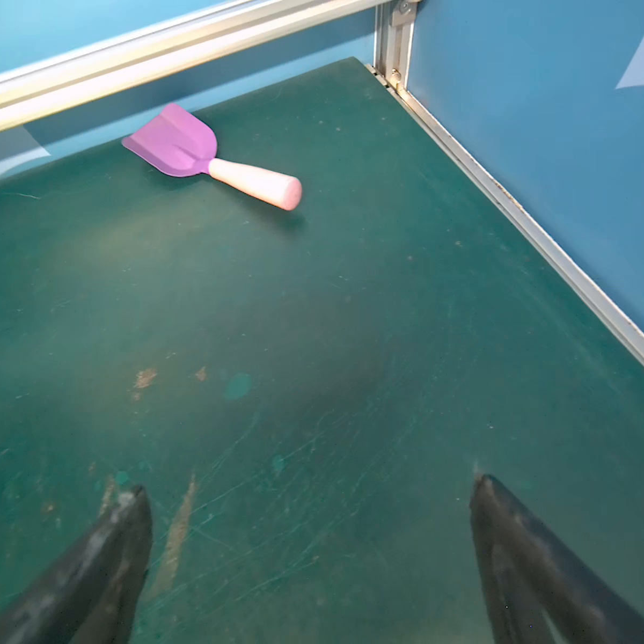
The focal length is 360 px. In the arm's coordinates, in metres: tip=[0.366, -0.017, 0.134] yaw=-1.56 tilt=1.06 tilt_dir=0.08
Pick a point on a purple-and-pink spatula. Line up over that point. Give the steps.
Purple-and-pink spatula: at (174, 141)
Spot straight below the gripper: (323, 527)
Error right in the picture ~ -0.135 m
Error up in the picture ~ 0.306 m
Picture right, in the arm's axes = (cos(yaw), sin(yaw)) = (cos(-1.56), sin(-1.56)) = (0.011, -1.000)
Picture up, in the arm's axes = (-sin(yaw), cos(yaw)) = (1.000, 0.011)
Move = error right * picture right + error up * picture up = -0.135 * (0.011, -1.000) + 0.306 * (1.000, 0.011) = (0.305, 0.138) m
New position = tip + move = (0.366, -0.017) + (0.305, 0.138) = (0.671, 0.121) m
Distance to move = sqrt(0.305**2 + 0.138**2) = 0.335 m
Lined up before the move (within 0.02 m)? 0.335 >= 0.02, so no
